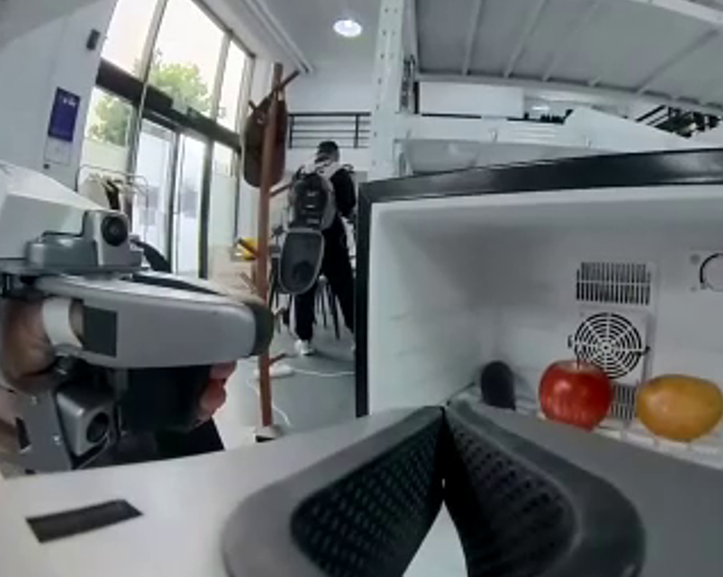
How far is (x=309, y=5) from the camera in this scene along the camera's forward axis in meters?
4.251

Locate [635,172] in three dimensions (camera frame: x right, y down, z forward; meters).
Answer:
(0.158, -0.065, 0.152)

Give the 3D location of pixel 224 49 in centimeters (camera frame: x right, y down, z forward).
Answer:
(-238.8, -368.3, 474.9)

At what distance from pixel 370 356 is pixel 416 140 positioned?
1.626 feet

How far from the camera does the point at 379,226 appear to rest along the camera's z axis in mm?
327

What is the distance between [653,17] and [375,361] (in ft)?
3.562

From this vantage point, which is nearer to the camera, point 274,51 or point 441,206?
point 441,206

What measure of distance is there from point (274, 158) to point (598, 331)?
94.1 cm

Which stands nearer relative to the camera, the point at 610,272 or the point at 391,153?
the point at 610,272

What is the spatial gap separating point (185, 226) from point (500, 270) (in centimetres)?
526.0

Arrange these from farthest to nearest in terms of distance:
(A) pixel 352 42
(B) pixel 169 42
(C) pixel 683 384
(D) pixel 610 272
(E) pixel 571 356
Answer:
(A) pixel 352 42
(B) pixel 169 42
(E) pixel 571 356
(D) pixel 610 272
(C) pixel 683 384

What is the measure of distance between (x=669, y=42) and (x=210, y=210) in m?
5.767

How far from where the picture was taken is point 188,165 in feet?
15.458

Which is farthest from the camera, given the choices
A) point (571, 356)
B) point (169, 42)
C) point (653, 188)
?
point (169, 42)

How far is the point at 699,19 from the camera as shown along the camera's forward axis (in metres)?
0.444

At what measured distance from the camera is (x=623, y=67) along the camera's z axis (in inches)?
32.05

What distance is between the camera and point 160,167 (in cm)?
428.3

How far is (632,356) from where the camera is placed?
314 millimetres

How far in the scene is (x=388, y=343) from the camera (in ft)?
1.160

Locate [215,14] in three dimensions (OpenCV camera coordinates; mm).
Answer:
(-2459, -3979, 4266)

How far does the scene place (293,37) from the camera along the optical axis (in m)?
5.230

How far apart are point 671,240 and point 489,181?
246 mm

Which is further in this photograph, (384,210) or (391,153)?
(391,153)
